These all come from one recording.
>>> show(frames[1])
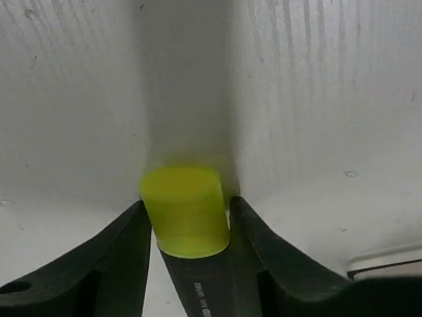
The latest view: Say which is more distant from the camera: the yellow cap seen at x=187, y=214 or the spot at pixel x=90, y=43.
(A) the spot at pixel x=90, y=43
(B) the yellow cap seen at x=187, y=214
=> B
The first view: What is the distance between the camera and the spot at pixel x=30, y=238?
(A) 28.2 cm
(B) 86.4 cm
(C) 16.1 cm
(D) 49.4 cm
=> C
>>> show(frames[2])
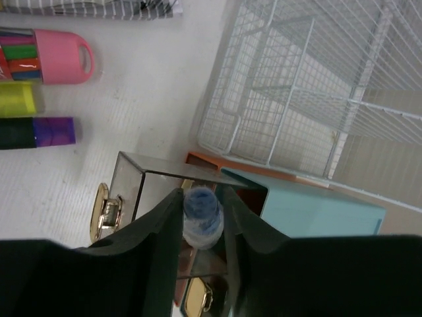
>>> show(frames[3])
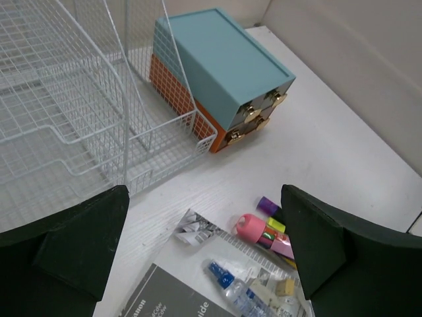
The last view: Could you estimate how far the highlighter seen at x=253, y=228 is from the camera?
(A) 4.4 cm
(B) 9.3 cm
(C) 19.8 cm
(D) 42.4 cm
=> D
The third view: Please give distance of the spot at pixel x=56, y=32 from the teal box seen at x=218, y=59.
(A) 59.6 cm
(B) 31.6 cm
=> B
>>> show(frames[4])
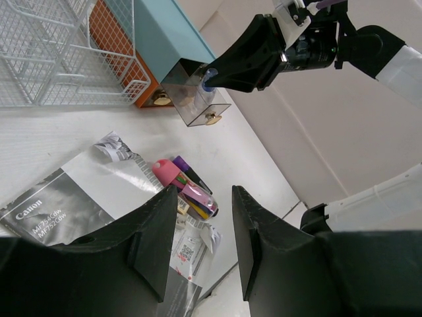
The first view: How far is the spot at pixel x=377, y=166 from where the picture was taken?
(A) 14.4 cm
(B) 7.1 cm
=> A
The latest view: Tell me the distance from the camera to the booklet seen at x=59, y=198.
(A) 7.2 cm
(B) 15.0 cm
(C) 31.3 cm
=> C
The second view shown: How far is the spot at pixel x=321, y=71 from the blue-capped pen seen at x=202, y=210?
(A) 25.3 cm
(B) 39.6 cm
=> B
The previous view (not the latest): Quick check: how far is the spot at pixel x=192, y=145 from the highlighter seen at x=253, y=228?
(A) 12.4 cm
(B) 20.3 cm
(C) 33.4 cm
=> B
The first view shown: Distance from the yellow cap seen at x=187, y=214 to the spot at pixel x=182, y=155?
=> 2.0 cm.
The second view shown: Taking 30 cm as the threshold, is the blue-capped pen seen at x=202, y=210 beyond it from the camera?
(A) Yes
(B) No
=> B
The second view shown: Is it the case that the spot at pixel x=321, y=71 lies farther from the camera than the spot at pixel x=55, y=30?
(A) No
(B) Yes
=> B
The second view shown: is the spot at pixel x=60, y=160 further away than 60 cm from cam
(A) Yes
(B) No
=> B
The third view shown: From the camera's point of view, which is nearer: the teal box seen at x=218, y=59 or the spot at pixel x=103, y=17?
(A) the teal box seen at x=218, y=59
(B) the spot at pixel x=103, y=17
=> A
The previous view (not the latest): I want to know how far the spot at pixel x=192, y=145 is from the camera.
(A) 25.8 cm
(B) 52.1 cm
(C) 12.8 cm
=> B
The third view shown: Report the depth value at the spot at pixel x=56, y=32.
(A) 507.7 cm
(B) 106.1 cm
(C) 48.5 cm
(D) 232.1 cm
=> C
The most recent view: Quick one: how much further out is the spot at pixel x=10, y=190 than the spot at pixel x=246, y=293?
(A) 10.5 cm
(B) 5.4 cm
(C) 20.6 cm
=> C
